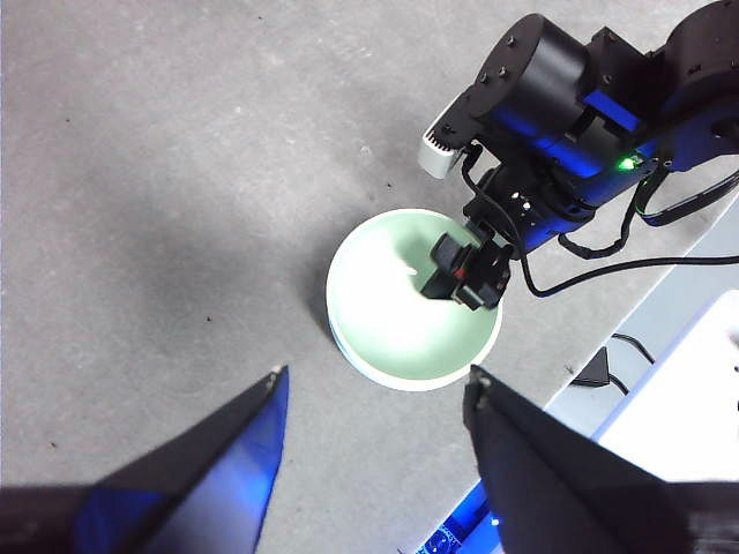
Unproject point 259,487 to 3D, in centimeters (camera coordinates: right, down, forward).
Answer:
(-2.4, 4.3, 10.7)

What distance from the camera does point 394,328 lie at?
443mm

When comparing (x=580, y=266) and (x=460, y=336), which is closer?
(x=460, y=336)

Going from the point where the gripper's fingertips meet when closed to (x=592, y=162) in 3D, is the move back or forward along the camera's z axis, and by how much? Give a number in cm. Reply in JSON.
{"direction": "forward", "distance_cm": 16.9}

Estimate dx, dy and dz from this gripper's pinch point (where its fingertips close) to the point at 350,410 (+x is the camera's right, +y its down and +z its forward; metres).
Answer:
(-0.024, 0.086, 0.314)

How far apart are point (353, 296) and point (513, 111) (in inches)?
8.37

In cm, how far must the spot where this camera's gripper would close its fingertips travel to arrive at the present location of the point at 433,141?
24.4

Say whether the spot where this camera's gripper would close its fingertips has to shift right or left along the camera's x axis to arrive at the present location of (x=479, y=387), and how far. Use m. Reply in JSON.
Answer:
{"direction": "right", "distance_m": 0.023}

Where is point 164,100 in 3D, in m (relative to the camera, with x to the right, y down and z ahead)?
(-0.212, -0.176, 0.523)

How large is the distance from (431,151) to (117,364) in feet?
0.99

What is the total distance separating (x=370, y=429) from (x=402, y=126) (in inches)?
12.36

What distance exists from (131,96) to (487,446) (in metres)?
0.53

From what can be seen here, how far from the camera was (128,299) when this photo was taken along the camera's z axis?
1.473ft

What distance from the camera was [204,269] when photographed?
18.47 inches

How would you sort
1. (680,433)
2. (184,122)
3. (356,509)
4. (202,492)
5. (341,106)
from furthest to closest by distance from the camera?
(341,106) → (184,122) → (680,433) → (356,509) → (202,492)

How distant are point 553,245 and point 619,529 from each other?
499 millimetres

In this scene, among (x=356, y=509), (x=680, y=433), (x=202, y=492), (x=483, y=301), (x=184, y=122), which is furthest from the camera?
(x=184, y=122)

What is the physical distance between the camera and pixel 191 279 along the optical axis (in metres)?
0.46

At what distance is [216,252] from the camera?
47.7 centimetres

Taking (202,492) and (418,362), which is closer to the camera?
(202,492)

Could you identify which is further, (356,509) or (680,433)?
(680,433)

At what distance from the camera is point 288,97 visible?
1.799 feet

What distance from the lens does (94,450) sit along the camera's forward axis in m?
0.41

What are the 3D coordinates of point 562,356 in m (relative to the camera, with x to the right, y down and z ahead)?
(0.174, 0.074, 0.496)

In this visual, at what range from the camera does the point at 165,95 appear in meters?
0.53

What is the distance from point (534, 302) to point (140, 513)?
1.580 ft

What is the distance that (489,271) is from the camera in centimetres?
38.0
